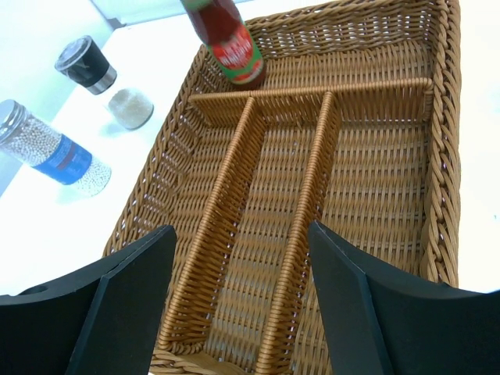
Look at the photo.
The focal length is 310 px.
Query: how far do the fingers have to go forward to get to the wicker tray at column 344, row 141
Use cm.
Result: 16.0 cm
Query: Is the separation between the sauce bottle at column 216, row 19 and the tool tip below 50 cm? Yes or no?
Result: Yes
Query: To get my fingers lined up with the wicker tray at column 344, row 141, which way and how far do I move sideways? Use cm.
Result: 10.2 cm right
